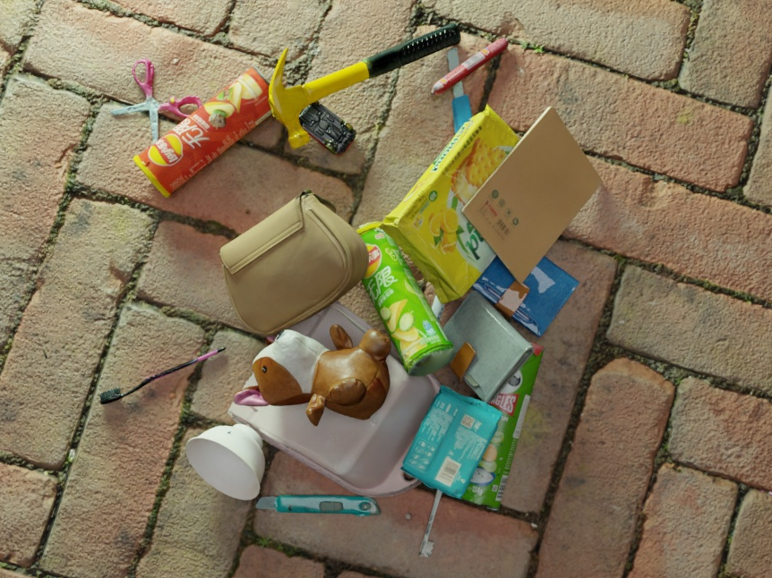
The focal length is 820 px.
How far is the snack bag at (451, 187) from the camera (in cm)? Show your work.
Edges: (518, 136), (413, 262)
True span: about 22.7 cm
Span in the image = sqrt((518 - 413)^2 + (262 - 136)^2) = 164 px
Distance = focal length * true span / span in the image = 820 * 22.7 / 164 = 113.5 cm
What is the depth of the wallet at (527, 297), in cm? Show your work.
Edges: (492, 259), (561, 309)
True span: about 12.2 cm
Span in the image = sqrt((561 - 492)^2 + (309 - 259)^2) = 85 px
Distance = focal length * true span / span in the image = 820 * 12.2 / 85 = 117.7 cm
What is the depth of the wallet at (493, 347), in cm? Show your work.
Edges: (450, 317), (511, 377)
True span: about 11.8 cm
Span in the image = sqrt((511 - 450)^2 + (377 - 317)^2) = 86 px
Distance = focal length * true span / span in the image = 820 * 11.8 / 86 = 112.5 cm
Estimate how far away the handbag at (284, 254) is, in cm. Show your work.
Edges: (235, 310), (356, 230)
True span: about 19.8 cm
Span in the image = sqrt((356 - 235)^2 + (310 - 230)^2) = 145 px
Distance = focal length * true span / span in the image = 820 * 19.8 / 145 = 112.0 cm
